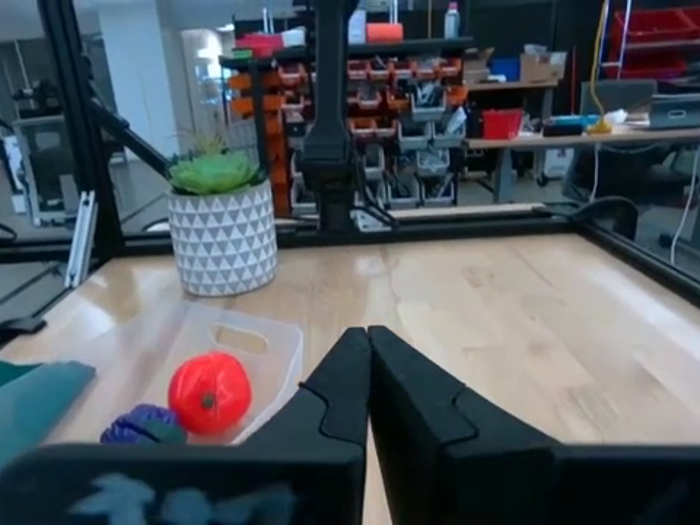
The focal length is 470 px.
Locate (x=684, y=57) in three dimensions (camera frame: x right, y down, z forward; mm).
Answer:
(2558, -1571, 3787)

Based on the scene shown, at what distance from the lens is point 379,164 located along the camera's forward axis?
2371 mm

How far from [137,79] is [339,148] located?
4.704 m

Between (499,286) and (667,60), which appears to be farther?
(667,60)

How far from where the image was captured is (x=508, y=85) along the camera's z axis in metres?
3.599

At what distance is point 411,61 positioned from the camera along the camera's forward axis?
2207 millimetres

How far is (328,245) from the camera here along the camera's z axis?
72.6 cm

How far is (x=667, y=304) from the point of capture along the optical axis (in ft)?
1.664

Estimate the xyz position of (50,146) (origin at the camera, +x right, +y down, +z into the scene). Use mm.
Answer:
(-2095, -810, 3156)

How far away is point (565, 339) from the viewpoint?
451 mm

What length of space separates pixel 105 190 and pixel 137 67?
4.569 metres

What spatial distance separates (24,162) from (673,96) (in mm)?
3961

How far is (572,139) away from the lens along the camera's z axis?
233.6 cm

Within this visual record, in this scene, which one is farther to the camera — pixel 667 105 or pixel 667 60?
pixel 667 60

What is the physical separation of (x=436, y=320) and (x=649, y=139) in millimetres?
2297

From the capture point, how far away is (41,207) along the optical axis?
3185mm

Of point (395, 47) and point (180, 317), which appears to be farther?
point (395, 47)
